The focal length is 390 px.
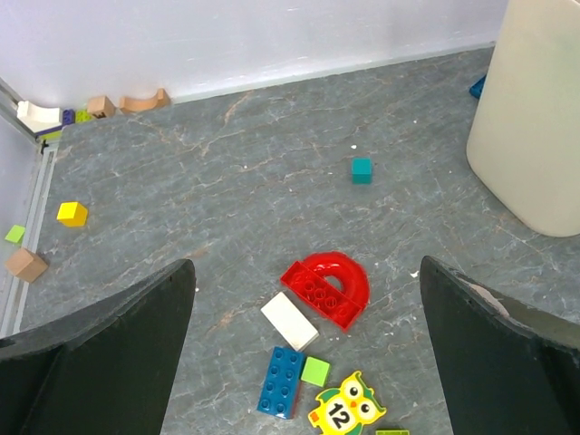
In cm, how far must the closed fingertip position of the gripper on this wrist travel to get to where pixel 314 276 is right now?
31.4

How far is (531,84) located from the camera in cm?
33.6

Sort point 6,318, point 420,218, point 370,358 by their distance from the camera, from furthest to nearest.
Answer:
point 6,318
point 420,218
point 370,358

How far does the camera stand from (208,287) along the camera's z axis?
49.2 cm

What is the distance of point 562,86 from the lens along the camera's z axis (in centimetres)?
31.4

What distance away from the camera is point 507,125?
0.391 metres

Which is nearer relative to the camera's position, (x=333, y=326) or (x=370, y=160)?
(x=333, y=326)

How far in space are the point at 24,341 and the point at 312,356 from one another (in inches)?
15.20

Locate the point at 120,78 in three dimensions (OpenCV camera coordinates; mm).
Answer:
(-270, -223, 642)

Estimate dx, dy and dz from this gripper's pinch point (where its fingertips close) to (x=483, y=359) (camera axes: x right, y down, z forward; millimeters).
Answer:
(41, 16, -57)

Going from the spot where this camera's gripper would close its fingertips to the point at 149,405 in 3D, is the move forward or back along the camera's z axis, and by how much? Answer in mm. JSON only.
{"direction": "back", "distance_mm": 40}

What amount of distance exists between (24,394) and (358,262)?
43.2 cm

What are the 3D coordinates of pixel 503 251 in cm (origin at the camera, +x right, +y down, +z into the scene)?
(25.5, 4.1, 45.2)

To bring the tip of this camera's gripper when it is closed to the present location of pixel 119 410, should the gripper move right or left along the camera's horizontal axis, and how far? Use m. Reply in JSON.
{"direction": "left", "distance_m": 0.046}

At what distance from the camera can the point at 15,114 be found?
648mm

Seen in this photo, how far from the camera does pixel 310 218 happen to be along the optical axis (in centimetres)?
51.4

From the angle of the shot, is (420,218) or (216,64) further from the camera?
(216,64)

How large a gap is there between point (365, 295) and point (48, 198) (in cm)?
48.6

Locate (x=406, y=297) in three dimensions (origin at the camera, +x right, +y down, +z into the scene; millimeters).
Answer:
(135, 93, 446)

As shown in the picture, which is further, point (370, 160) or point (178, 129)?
point (178, 129)

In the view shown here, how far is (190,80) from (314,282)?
1.349ft

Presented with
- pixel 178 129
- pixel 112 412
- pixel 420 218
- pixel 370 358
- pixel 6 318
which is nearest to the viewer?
pixel 112 412

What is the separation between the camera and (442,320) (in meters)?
0.120

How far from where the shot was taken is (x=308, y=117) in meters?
0.595

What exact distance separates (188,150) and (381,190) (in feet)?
0.961

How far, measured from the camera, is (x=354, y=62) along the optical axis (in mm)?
639

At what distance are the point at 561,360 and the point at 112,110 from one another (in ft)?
2.397
